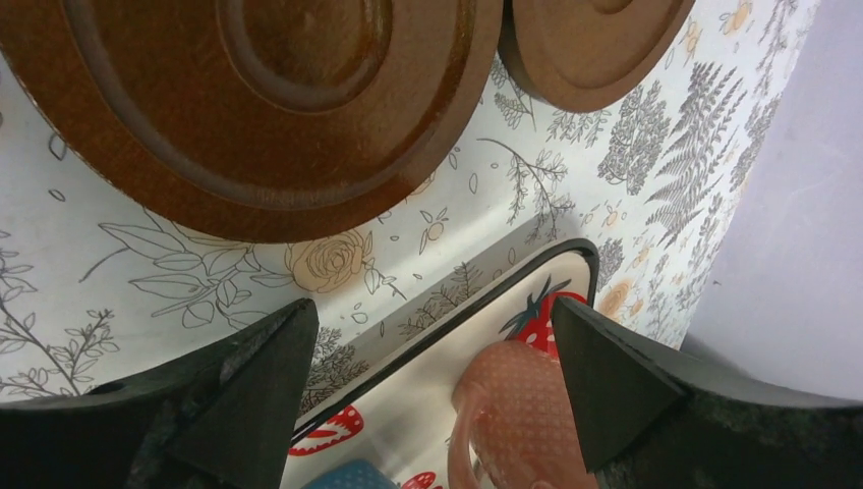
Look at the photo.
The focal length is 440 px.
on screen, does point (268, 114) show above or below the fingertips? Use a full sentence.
Point (268, 114) appears above the fingertips in the photo.
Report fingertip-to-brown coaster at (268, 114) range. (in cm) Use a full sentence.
The gap from the gripper tips to the brown coaster at (268, 114) is around 7.8 cm.
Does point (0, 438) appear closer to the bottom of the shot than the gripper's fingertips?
Yes.
